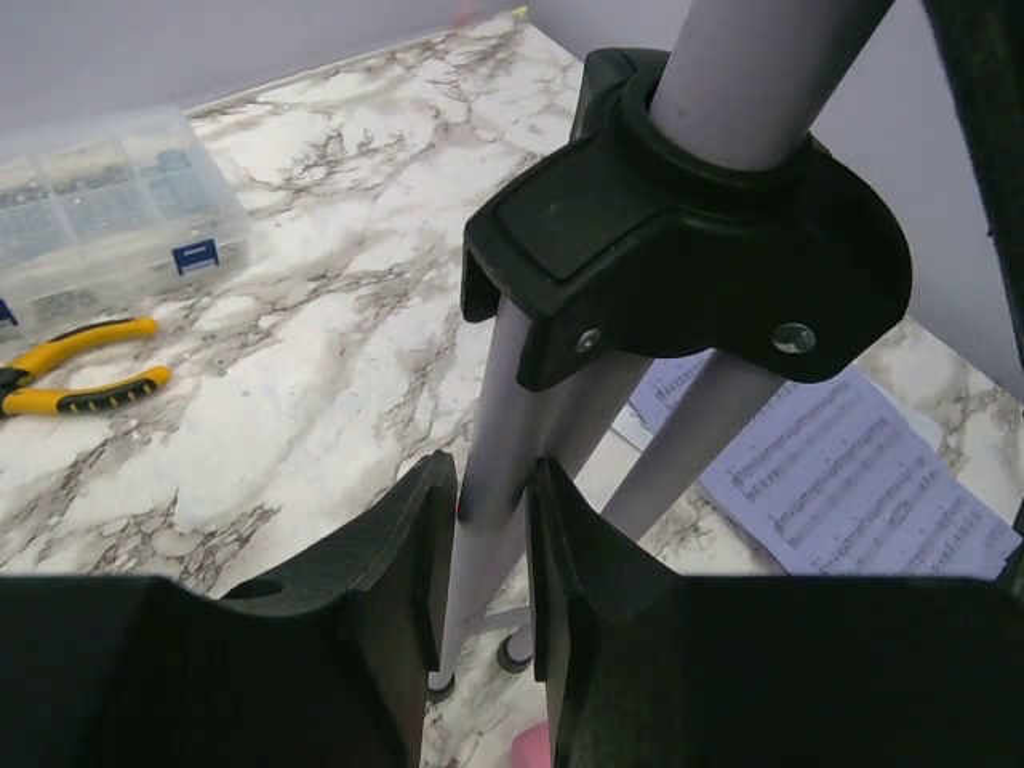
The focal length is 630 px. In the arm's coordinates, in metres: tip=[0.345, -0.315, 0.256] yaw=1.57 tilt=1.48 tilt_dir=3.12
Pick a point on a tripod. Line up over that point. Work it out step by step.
Tripod: pixel (692, 224)
Where the gripper would land: (488, 471)
Offset right in the image ≈ 0.008 m
Offset up in the image ≈ -0.009 m (as if seen from straight overhead; perspective puts the point's pixel above the landing spot)
Image right, in the arm's axes = (cos(yaw), sin(yaw)) = (cos(1.57), sin(1.57)) = (0.001, 1.000)
Image up, in the arm's axes = (-sin(yaw), cos(yaw)) = (-1.000, 0.001)
Move = offset right · image right + offset up · image up = 0.008 · (0.001, 1.000) + (-0.009) · (-1.000, 0.001) = (0.009, 0.008) m
Goal = tip + move = (0.345, -0.315) + (0.009, 0.008) = (0.354, -0.307) m
Distance to move = √(0.009² + 0.008²) = 0.012 m
Lined up before moving (within 0.02 m)? 0.012 < 0.02, so yes
